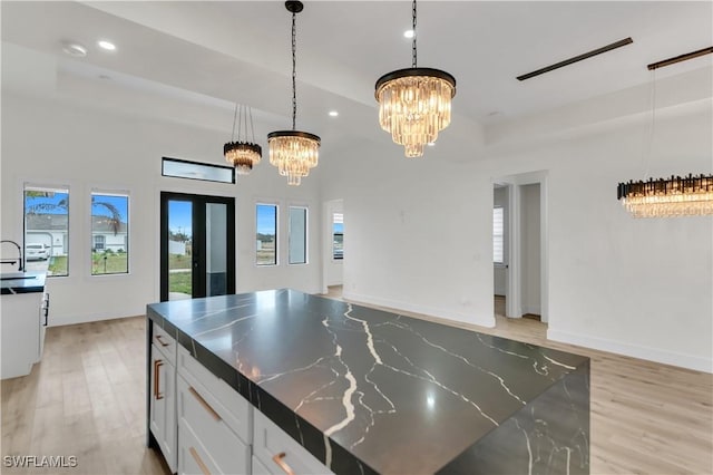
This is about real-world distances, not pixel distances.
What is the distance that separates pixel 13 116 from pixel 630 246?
27.9 ft

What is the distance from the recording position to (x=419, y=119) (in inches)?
66.7

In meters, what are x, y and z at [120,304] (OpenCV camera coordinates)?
(-4.02, 1.15, 5.95)

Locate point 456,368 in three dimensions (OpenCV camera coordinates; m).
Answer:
(0.36, 0.47, 1.26)

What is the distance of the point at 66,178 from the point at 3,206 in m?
0.84

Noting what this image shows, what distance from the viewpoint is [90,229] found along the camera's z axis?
572cm

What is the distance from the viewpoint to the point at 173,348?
1.89 meters

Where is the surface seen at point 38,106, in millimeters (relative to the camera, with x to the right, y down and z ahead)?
(-4792, -1972, 5262)

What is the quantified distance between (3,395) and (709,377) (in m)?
6.60

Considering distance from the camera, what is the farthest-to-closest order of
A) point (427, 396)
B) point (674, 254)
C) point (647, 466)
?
point (674, 254) > point (647, 466) > point (427, 396)

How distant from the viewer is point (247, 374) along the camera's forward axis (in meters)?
1.18

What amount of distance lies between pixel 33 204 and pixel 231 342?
587cm

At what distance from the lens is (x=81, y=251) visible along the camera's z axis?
5.62 metres

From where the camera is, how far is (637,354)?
160 inches

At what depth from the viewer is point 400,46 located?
2.98 meters

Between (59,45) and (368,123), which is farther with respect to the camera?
(368,123)

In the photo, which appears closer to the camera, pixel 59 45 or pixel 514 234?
pixel 59 45

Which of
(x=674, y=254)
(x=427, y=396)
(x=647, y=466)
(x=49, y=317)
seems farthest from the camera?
(x=49, y=317)

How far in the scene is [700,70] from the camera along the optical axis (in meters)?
3.32

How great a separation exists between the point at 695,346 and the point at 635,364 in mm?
595

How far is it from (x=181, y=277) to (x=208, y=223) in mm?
1157

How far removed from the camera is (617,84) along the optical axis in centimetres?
364

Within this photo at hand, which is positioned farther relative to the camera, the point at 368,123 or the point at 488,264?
the point at 488,264
